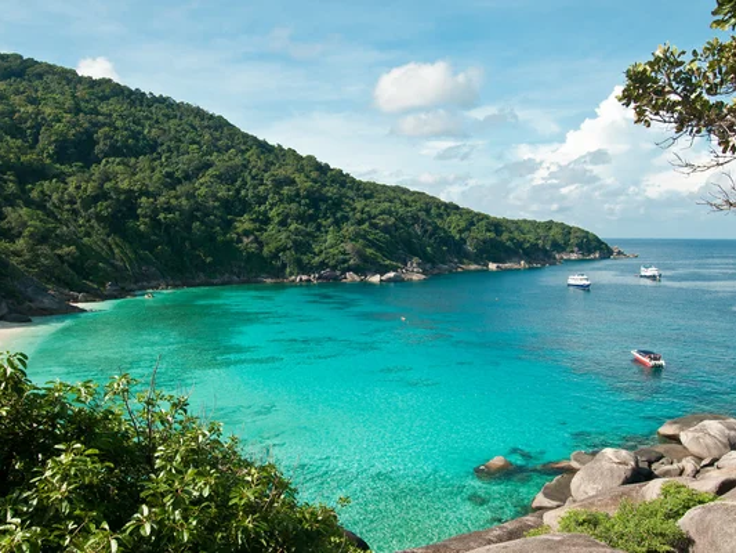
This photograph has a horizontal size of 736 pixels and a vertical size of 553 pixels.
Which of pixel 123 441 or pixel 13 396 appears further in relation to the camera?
pixel 123 441

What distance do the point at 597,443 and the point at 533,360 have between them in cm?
1625

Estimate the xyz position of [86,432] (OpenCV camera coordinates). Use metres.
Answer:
(-3.24, 1.79, 5.56)

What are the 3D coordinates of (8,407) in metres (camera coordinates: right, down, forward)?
(-3.66, 1.33, 4.94)

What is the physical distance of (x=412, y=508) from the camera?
18309 mm

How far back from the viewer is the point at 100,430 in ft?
18.3

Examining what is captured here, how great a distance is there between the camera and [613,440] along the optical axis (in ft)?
79.2

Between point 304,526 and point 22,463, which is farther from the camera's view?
point 304,526

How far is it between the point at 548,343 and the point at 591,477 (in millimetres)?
29368

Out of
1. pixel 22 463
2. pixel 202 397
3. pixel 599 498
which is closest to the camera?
pixel 22 463

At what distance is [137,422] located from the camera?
700cm

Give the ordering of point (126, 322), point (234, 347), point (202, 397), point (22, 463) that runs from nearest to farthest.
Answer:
point (22, 463)
point (202, 397)
point (234, 347)
point (126, 322)

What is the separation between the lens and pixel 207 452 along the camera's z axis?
20.8 feet

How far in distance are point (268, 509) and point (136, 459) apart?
1707mm

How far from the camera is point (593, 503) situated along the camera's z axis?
49.7 feet

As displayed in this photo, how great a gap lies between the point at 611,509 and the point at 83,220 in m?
83.3

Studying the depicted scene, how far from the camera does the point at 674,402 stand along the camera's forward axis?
29266mm

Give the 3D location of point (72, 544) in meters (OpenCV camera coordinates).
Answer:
(-2.47, 2.24, 4.05)

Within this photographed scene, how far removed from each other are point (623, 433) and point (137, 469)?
2565 centimetres

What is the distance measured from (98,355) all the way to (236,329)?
14.9 metres

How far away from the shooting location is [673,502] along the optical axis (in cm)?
1202

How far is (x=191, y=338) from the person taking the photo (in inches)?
1835
